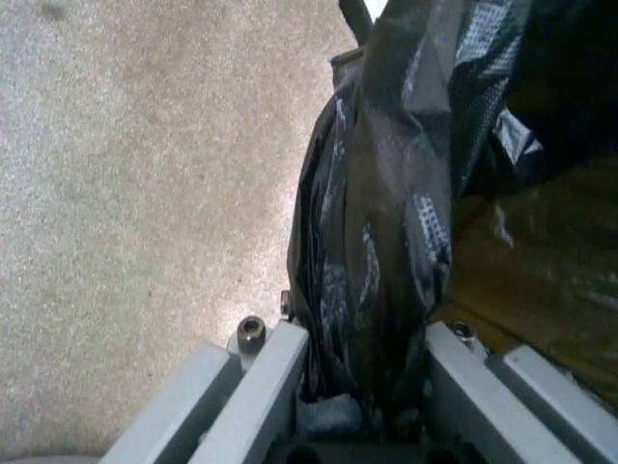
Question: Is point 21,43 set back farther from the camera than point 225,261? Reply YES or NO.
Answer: NO

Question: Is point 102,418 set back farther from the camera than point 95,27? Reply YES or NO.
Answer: YES

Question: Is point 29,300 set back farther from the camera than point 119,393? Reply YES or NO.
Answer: NO

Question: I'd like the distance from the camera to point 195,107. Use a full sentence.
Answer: The range from the camera to point 195,107 is 45.3 cm.

